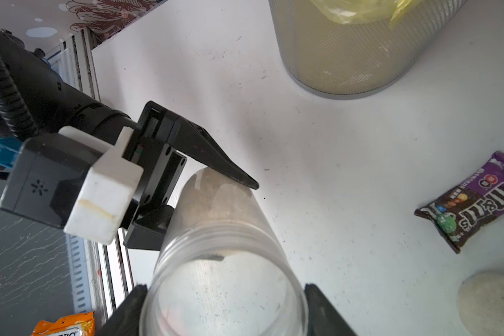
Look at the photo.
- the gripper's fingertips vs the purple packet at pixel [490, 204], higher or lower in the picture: Lower.
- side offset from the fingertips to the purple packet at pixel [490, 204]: 309 mm to the right.
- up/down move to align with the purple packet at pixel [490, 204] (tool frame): 71 mm down.
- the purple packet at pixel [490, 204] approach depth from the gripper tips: 161 mm.
